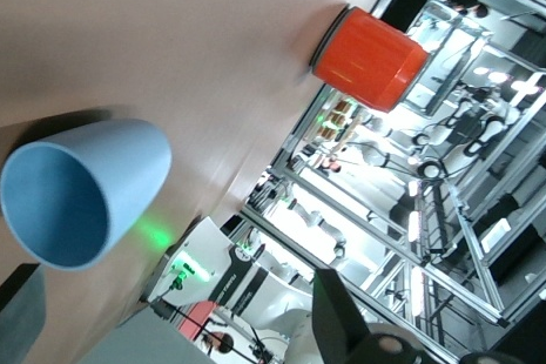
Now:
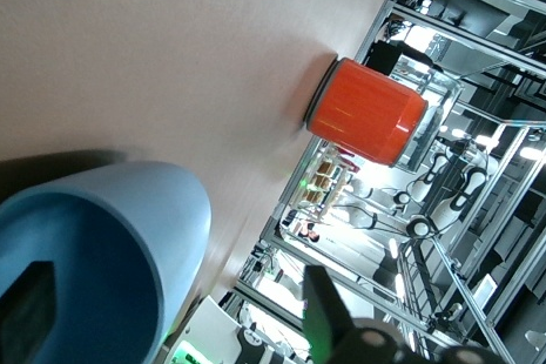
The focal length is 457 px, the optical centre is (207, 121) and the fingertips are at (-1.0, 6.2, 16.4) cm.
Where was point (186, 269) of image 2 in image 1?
[137, 208]
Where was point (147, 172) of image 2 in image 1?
[119, 130]
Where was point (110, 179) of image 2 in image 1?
[84, 139]
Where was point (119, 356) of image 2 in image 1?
[88, 249]
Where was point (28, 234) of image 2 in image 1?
[33, 175]
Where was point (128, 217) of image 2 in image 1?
[93, 169]
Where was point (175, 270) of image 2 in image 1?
[127, 209]
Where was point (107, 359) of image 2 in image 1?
[82, 250]
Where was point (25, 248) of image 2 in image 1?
[32, 185]
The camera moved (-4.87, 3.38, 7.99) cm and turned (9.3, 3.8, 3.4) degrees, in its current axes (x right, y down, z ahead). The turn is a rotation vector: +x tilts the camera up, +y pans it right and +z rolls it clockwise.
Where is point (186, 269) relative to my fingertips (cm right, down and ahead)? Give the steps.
Match in image 1: (137, 208)
Lens distortion: small
With the camera's turn undone = (137, 208) rotated by (-9.3, -3.8, -3.4) degrees = (109, 295)
Shift in x = 109 - 186 = -77 px
Pixels from centre = 109 - 207 = -98 px
Depth = (focal length * move right - pixels from centre * move ahead) / shift = (457 * (-4.87) - (-98) * 7.99) / (-77) = (-2225.59 - (-783.02)) / (-77) = -1442.57 / (-77) = 18.7 cm
Right of the camera = (x - centre x) * depth / focal length = (186 - 207) * 18.7 / 457 = -0.9 cm
Down from the camera = (y - centre y) * depth / focal length = (269 - 121) * 18.7 / 457 = 6.1 cm
From the fingertips = (right, down, depth) - fingertips = (-0.9, 6.1, 18.7) - (-1.0, 6.2, 16.4) = (0.1, -0.1, 2.3) cm
Between the fingers? no
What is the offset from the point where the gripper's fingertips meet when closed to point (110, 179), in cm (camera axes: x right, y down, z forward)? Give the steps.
Match in image 1: (84, 139)
Lens distortion: small
With the camera's turn undone = (84, 139) rotated by (-9.3, -3.8, -3.4) degrees = (51, 224)
Shift in x = 51 - 110 = -59 px
Pixels from centre = 51 - 207 = -156 px
Depth = (focal length * move right - pixels from centre * move ahead) / shift = (457 * (-4.87) - (-156) * 7.99) / (-59) = (-2225.59 - (-1246.44)) / (-59) = -979.15 / (-59) = 16.6 cm
Right of the camera = (x - centre x) * depth / focal length = (110 - 207) * 16.6 / 457 = -3.5 cm
Down from the camera = (y - centre y) * depth / focal length = (179 - 121) * 16.6 / 457 = 2.1 cm
From the fingertips = (right, down, depth) - fingertips = (-3.5, 2.1, 16.6) - (-1.0, 6.2, 16.4) = (-2.5, -4.1, 0.2) cm
Between the fingers? no
